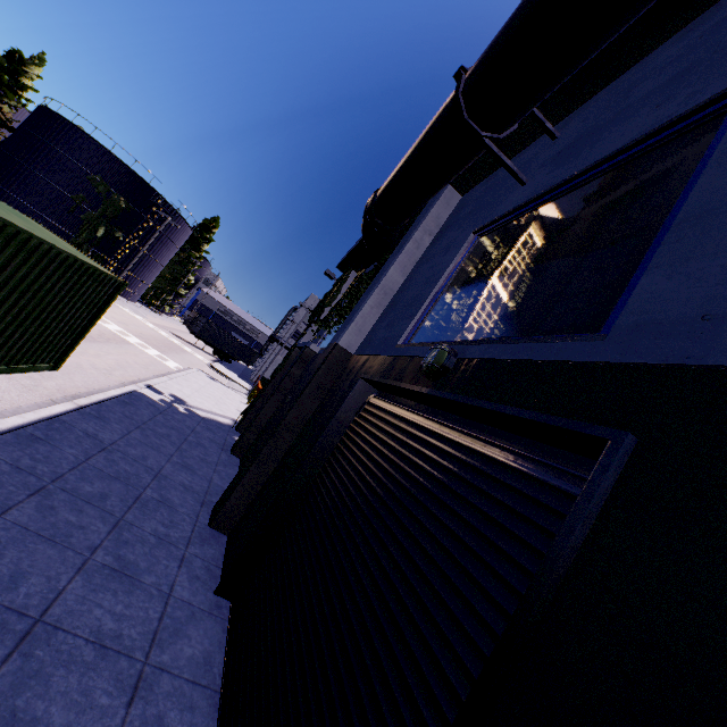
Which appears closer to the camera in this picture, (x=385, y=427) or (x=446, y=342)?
(x=446, y=342)

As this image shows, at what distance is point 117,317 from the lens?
93.7ft

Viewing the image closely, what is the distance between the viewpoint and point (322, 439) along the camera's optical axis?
21.3 feet

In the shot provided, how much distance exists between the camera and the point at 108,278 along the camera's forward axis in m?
7.41

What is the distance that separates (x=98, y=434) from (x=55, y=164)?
42.4 metres

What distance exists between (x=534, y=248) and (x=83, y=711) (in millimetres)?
6818

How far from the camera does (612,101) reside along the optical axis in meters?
4.93

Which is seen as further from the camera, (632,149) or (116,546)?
(116,546)

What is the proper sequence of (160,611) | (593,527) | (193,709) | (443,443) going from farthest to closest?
(160,611), (193,709), (443,443), (593,527)

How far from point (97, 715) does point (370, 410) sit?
15.1 feet

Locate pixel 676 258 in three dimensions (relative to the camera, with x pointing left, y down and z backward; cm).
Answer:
(-207, -70, -241)

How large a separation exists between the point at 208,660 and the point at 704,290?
6.55 meters

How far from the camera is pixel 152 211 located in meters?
41.4

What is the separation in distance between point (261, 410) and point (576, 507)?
13134 mm

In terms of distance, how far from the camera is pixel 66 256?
5.78m

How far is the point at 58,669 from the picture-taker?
3.65 m

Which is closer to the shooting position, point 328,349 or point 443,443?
point 443,443

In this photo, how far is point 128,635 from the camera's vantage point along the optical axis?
4.45 metres

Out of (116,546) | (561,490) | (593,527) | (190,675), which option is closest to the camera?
(593,527)

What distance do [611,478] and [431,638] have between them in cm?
168

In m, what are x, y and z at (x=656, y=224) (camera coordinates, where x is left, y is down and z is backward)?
(-2.39, -1.14, -2.97)

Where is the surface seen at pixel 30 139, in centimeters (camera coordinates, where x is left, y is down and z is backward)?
(3322, -2235, -3622)

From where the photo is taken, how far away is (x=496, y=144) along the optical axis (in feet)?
24.4
